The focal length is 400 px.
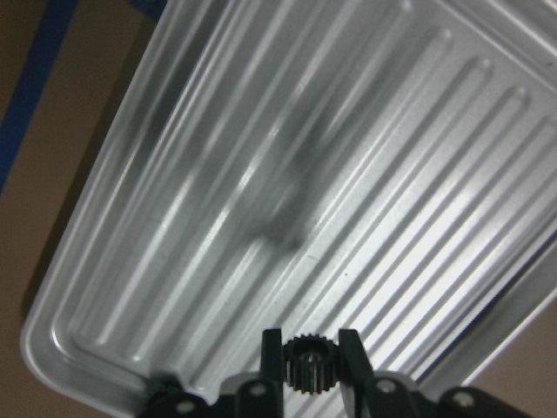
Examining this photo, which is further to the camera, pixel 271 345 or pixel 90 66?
pixel 90 66

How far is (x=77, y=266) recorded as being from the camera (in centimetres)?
19.0

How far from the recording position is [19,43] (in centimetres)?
15.6

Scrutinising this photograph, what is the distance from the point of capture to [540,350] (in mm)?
210

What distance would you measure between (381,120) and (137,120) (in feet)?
0.33

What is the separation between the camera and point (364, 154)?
172mm

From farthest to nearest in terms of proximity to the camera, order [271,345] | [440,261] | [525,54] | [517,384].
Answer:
[517,384]
[440,261]
[525,54]
[271,345]

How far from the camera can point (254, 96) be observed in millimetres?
163

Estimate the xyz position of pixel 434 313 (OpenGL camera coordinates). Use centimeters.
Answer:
(7.7, -5.2, -20.1)

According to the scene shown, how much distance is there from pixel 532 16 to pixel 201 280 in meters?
0.17

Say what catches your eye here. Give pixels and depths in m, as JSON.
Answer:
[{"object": "small black toothed bearing gear", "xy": [305, 362], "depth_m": 0.132}, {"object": "ribbed silver tray", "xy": [174, 218], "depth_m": 0.183}]

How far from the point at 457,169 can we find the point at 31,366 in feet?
0.72

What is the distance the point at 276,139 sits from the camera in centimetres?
17.0

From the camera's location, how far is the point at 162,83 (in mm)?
160

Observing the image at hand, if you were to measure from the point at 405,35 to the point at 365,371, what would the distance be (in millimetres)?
122

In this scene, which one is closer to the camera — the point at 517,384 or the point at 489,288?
the point at 489,288

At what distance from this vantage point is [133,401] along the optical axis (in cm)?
21.3

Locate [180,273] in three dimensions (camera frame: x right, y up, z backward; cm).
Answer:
(-4.8, -3.0, -19.3)
